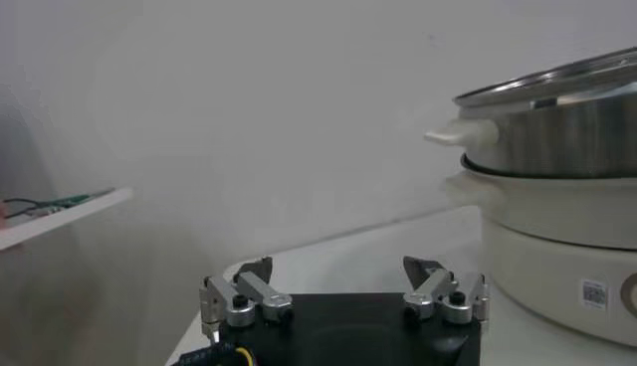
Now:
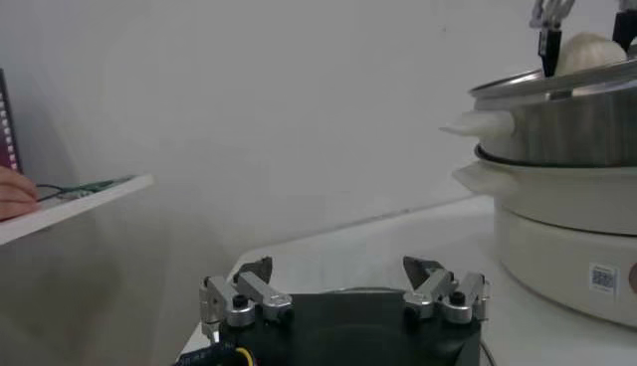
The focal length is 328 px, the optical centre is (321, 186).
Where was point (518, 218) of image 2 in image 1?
[506, 230]
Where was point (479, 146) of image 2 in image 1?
[465, 156]
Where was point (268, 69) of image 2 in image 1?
[252, 78]
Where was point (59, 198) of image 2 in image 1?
[28, 214]
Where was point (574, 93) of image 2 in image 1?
[559, 101]
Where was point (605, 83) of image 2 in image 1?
[590, 90]
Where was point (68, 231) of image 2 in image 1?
[46, 246]
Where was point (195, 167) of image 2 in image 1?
[179, 178]
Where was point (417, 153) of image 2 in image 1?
[405, 162]
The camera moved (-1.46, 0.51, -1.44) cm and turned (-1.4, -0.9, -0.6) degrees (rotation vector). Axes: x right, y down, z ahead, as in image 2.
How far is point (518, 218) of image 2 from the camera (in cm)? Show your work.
Same point in image 1: (506, 230)
Lens distortion: small
Corrected for the turn = (506, 230) rotated by (1.4, 0.9, 0.6) degrees = (512, 224)
Parallax in x = 512 - 518 = -6 px, too small to triangulate
Depth by eye: about 32.9 cm
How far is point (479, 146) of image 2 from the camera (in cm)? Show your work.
Same point in image 1: (465, 156)
Lens distortion: small
Corrected for the turn = (465, 156) rotated by (1.4, 0.9, 0.6) degrees = (472, 149)
Parallax in x = 472 - 479 = -7 px, too small to triangulate
Depth by eye: about 38.5 cm
